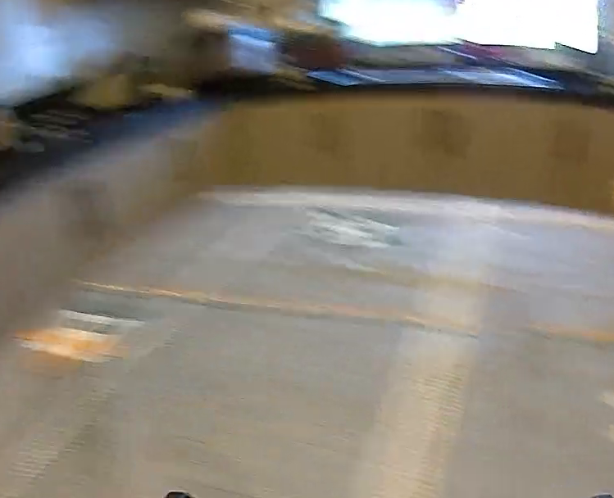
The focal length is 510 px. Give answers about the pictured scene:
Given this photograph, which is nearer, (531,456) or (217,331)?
(531,456)

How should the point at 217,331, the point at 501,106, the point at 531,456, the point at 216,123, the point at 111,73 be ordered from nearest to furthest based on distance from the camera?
the point at 531,456 < the point at 217,331 < the point at 501,106 < the point at 216,123 < the point at 111,73

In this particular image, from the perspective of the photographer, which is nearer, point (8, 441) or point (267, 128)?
point (8, 441)

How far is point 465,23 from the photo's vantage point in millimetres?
1882

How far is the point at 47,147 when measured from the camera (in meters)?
1.098

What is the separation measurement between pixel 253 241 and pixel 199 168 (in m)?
1.192

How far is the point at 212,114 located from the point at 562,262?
57.04 inches

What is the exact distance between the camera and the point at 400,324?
1.093ft

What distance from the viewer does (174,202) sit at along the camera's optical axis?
1.514m

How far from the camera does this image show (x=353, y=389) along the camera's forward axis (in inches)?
10.83

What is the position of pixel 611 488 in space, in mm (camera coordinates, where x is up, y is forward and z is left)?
(-107, 181, -141)

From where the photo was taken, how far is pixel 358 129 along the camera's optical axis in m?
1.605

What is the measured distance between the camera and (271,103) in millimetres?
1686

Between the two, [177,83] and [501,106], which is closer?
[501,106]

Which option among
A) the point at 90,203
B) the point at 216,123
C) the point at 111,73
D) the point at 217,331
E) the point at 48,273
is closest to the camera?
the point at 217,331

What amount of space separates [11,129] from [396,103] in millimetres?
1219

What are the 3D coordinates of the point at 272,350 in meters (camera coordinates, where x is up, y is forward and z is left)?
(-0.065, 0.320, 0.023)

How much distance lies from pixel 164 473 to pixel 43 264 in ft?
3.283

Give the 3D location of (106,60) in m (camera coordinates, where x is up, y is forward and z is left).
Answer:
(0.790, 1.826, 0.821)

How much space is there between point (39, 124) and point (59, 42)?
498 mm

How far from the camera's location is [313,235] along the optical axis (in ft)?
1.630

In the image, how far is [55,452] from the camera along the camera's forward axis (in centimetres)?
24.6

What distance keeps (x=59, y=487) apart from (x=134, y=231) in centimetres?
120.8
